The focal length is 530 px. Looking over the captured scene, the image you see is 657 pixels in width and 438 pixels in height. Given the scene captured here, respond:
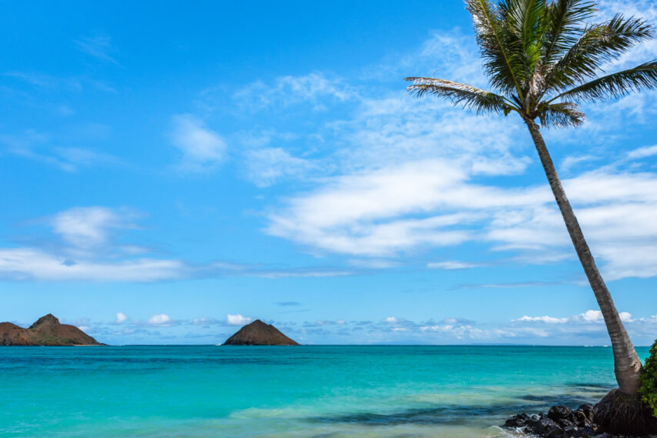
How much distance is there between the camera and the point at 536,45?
1318 cm

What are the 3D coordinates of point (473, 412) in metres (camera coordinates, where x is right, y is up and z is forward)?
(4.68, -6.26, 16.84)

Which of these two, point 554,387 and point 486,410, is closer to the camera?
point 486,410

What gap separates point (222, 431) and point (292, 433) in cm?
192

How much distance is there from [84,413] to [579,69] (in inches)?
691

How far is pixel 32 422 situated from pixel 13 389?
12815 mm

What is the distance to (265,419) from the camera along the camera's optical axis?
15763 mm

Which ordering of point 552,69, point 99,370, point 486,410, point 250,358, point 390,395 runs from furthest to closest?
1. point 250,358
2. point 99,370
3. point 390,395
4. point 486,410
5. point 552,69

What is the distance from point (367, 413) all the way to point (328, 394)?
21.8 ft

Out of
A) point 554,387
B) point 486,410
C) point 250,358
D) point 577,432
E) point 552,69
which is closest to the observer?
point 577,432

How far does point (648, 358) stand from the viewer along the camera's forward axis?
36.2 feet

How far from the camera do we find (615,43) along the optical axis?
13169 millimetres

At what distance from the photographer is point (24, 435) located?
12.9 m

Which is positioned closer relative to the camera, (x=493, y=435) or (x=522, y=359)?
(x=493, y=435)

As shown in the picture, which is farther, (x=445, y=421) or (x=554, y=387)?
(x=554, y=387)

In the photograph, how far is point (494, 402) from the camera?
19.8m

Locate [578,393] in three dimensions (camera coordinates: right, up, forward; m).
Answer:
(11.90, -8.32, 24.90)

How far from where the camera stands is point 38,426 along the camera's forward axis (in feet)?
46.5

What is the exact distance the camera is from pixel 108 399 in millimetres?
21503

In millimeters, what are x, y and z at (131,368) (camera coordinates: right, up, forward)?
(-17336, -13247, 46492)

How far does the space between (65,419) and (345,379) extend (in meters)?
20.8

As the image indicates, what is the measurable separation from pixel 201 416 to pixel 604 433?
1141cm

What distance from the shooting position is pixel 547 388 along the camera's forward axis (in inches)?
1081
